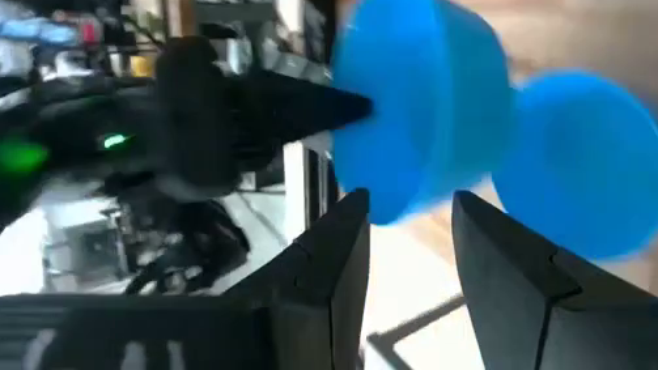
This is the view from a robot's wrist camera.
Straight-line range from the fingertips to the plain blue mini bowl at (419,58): 14.9 centimetres.
